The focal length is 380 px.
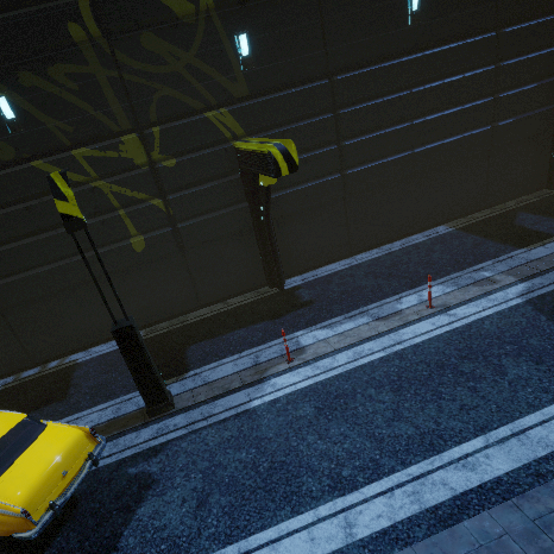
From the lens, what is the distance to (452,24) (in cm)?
1333

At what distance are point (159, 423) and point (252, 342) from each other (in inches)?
135

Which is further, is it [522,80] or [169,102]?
[522,80]

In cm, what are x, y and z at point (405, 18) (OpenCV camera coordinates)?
(385, -780, 1276)

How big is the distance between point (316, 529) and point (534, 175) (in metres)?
16.5

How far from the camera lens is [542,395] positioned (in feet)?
23.8

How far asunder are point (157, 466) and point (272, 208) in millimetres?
8689

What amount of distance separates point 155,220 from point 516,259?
10982mm

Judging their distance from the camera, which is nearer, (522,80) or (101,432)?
(101,432)

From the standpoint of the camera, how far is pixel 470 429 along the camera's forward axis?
269 inches

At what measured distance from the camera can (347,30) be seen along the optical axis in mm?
12275

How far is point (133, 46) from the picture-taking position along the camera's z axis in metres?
10.5

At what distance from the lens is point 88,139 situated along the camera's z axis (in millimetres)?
10758

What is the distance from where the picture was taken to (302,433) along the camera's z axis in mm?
7421

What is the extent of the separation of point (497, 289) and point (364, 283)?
11.9ft

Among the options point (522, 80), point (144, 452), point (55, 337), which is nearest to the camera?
point (144, 452)

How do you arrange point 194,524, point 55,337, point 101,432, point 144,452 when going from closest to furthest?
point 194,524, point 144,452, point 101,432, point 55,337

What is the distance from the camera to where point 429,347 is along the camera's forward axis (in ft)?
29.8

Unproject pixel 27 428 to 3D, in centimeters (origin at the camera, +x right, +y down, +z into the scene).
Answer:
(-467, 284, 654)

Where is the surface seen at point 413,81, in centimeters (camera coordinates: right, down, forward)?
(430, -619, 1327)

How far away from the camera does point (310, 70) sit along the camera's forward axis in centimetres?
1227

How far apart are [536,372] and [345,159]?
28.0 ft

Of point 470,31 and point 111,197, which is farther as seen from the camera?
point 470,31
